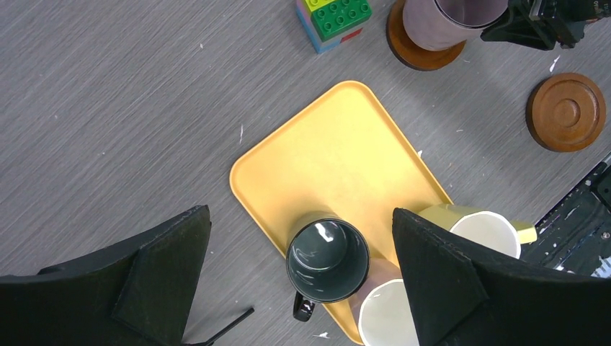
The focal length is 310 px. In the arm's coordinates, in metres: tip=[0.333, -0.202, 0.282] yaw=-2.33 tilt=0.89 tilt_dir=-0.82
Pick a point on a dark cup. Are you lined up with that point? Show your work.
Dark cup: pixel (327, 252)
Where the gripper would land if lowered vertically: (289, 191)
Error right in the picture ~ 0.050 m
Error up in the picture ~ -0.080 m
Picture right, in the arm's axes = (cos(yaw), sin(yaw)) = (cos(-2.33), sin(-2.33)) = (-0.688, -0.725)
Picture up, in the arm's axes = (-sin(yaw), cos(yaw)) = (0.725, -0.688)
Move = error right * picture right + error up * picture up = 0.050 * (-0.688, -0.725) + (-0.080) * (0.725, -0.688) = (-0.092, 0.019) m
Goal = tip + move = (0.333, -0.202) + (-0.092, 0.019) = (0.241, -0.183) m
Length of the move = sqrt((-0.092)**2 + 0.019**2) = 0.094 m
Lined up (within 0.02 m)? 0.094 >= 0.02, so no
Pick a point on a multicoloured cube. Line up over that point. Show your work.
Multicoloured cube: pixel (333, 18)
Where the gripper would land if lowered vertically: (289, 191)
Error right in the picture ~ 0.050 m
Error up in the picture ~ 0.200 m
Picture right, in the arm's axes = (cos(yaw), sin(yaw)) = (cos(-2.33), sin(-2.33)) = (-0.688, -0.725)
Picture up, in the arm's axes = (-sin(yaw), cos(yaw)) = (0.725, -0.688)
Move = error right * picture right + error up * picture up = 0.050 * (-0.688, -0.725) + 0.200 * (0.725, -0.688) = (0.111, -0.174) m
Goal = tip + move = (0.333, -0.202) + (0.111, -0.174) = (0.444, -0.376) m
Length of the move = sqrt(0.111**2 + (-0.174)**2) = 0.206 m
Lined up before moving (within 0.02 m)? 0.206 >= 0.02, so no
